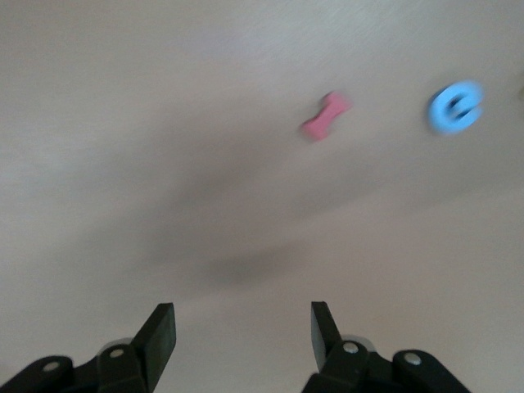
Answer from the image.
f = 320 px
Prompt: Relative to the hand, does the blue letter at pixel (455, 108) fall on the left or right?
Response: right

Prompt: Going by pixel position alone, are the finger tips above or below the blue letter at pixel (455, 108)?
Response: below

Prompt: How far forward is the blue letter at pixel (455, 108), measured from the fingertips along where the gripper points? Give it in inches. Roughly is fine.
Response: approx. 3 inches

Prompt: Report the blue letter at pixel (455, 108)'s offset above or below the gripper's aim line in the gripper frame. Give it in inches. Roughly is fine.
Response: up 5 inches

